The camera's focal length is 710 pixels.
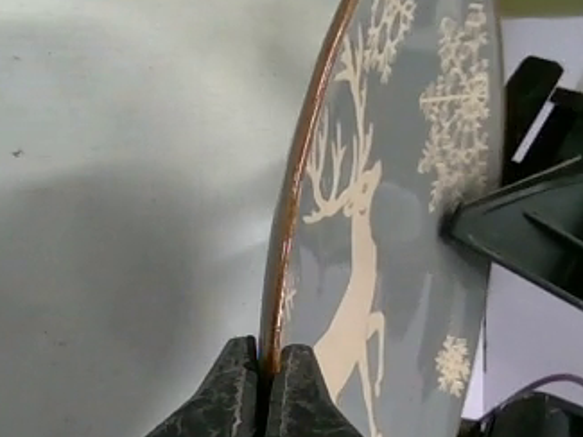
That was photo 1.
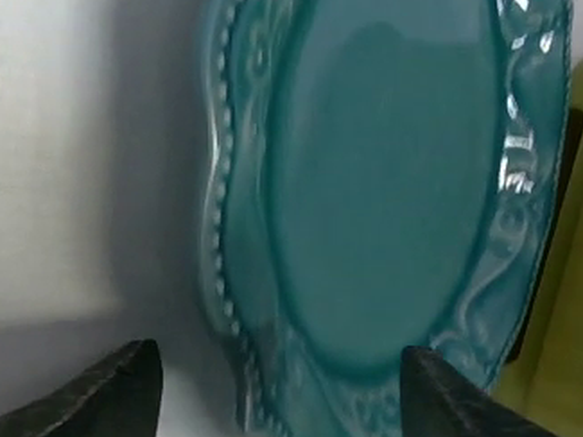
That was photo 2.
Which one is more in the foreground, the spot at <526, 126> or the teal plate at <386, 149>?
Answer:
the teal plate at <386, 149>
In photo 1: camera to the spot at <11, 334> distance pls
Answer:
approximately 23.0 cm
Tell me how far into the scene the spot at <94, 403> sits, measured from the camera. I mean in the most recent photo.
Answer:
approximately 10.7 cm
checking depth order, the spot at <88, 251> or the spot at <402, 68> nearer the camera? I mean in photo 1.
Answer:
the spot at <402, 68>
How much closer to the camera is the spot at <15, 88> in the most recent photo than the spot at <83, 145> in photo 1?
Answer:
14.2 cm
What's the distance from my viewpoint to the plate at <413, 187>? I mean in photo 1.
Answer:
approximately 23.7 cm
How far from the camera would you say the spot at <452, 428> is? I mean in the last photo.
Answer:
approximately 9.4 cm
